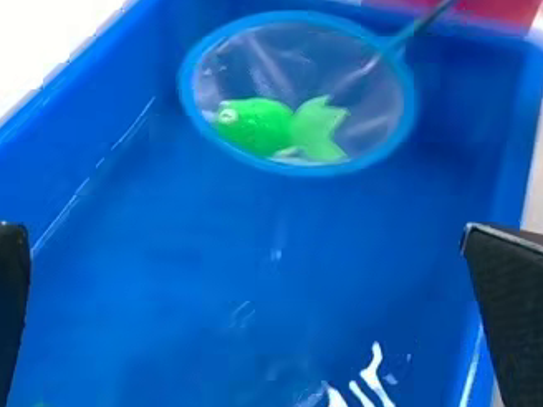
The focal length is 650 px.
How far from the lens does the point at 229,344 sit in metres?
0.25

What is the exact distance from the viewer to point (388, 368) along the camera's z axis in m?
0.25

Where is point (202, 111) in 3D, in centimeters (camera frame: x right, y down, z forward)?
(-2.2, -2.9, 21.0)

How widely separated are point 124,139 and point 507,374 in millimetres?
268

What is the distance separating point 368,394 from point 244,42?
135 mm

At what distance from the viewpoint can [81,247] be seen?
28.1cm

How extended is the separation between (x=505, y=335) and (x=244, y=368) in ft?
0.55

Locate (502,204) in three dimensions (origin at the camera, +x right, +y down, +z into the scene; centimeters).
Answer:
(8.3, 0.1, 24.6)

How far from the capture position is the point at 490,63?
13.78 inches

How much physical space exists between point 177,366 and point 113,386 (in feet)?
0.09

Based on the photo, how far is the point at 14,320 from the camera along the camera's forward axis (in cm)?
8.4

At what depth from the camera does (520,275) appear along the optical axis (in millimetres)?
86

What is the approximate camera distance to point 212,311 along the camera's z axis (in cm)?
26.6

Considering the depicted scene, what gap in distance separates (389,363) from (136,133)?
17.6 centimetres

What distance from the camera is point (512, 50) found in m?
0.34

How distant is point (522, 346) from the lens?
0.281 ft

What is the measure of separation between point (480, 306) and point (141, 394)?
16.5cm

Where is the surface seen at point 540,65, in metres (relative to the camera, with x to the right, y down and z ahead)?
(0.127, -0.065, 0.331)
